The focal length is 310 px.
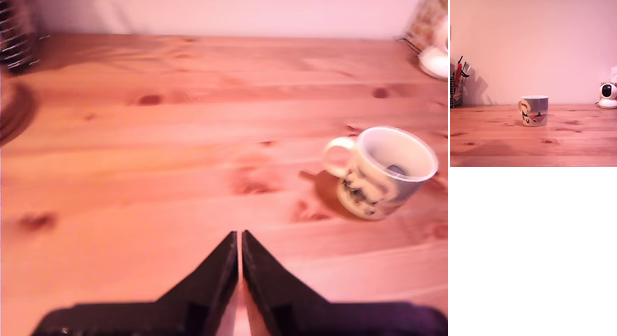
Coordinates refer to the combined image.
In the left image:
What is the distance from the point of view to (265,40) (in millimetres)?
679

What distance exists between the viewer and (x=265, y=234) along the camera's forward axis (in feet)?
1.147

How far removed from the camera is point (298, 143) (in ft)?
1.511

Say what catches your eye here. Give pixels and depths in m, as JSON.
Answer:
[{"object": "pine table", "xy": [174, 154], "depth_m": 0.417}]

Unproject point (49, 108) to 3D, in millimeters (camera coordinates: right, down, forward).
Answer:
(-250, -89, 450)

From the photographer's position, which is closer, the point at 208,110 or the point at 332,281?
the point at 332,281

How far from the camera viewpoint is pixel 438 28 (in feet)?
2.047

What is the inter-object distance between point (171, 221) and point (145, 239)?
3.4cm

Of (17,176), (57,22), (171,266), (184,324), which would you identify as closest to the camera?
(184,324)

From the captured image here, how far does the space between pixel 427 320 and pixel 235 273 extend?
0.195 ft

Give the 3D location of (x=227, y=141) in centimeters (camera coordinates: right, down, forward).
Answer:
(0.1, -4.1, 44.6)

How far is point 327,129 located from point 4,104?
0.448 metres

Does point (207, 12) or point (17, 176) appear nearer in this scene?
point (17, 176)

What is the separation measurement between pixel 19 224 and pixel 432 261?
442 mm

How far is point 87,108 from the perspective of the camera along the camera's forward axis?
0.460 m

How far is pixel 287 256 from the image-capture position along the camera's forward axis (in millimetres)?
334

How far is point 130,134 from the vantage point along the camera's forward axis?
433 mm

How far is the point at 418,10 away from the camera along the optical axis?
730 millimetres
